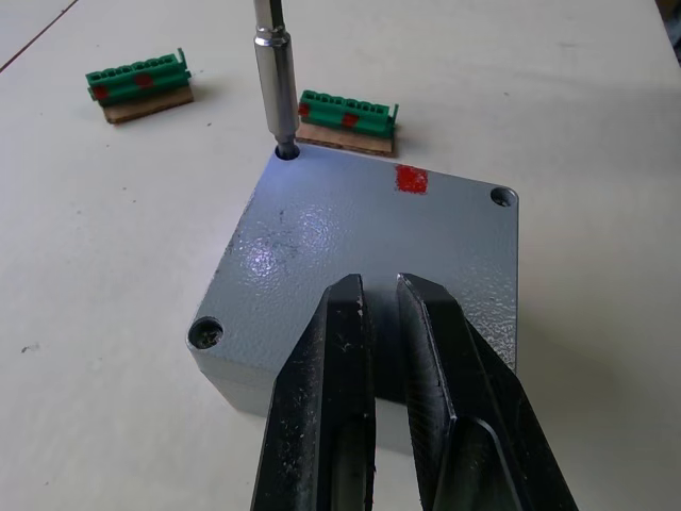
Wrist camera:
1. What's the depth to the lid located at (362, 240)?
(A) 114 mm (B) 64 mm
A
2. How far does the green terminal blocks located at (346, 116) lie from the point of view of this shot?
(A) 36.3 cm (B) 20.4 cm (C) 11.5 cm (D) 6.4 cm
B
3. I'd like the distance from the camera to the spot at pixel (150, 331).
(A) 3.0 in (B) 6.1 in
B
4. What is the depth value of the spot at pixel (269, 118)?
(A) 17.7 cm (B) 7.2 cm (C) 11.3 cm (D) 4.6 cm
C
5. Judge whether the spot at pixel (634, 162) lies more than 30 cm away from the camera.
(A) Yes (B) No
B
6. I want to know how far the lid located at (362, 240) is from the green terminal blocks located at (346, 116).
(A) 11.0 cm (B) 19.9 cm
A
